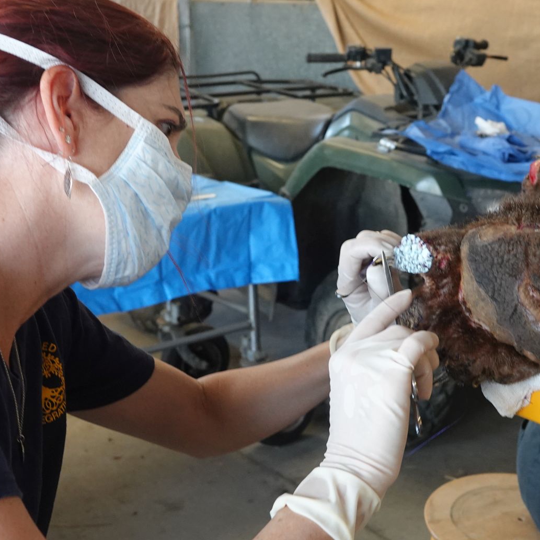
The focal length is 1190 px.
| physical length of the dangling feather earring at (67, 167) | 5.4 cm |
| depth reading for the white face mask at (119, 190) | 92.2 cm |
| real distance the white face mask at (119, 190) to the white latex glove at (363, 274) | 21.7 cm |
